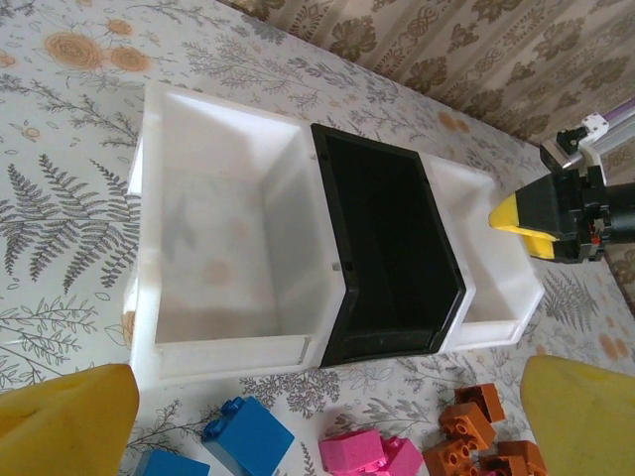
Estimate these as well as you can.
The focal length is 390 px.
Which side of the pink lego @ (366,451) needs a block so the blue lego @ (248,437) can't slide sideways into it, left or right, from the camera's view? left
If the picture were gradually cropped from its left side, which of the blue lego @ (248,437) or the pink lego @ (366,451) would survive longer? the pink lego
